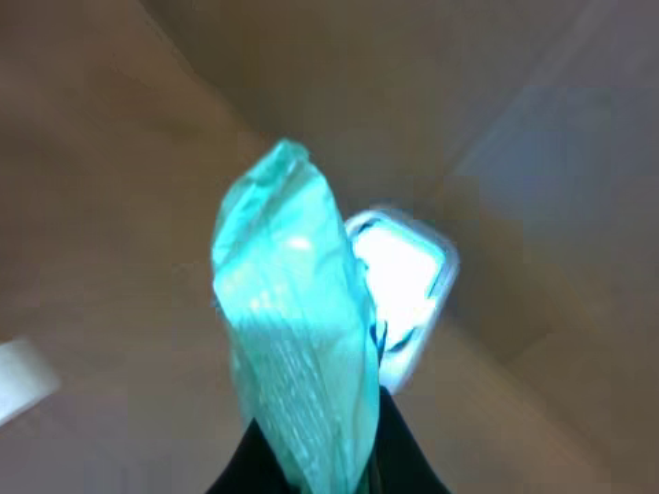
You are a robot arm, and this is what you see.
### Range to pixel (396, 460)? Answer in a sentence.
In this image, the depth of pixel (396, 460) is roughly 6.3 cm.

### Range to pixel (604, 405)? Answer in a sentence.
In this image, the depth of pixel (604, 405) is roughly 37.6 cm.

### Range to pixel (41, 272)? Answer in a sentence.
In this image, the depth of pixel (41, 272) is roughly 34.0 cm.

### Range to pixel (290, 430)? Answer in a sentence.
In this image, the depth of pixel (290, 430) is roughly 6.9 cm.

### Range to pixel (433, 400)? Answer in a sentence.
In this image, the depth of pixel (433, 400) is roughly 36.2 cm.

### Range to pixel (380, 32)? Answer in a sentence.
In this image, the depth of pixel (380, 32) is roughly 34.9 cm.

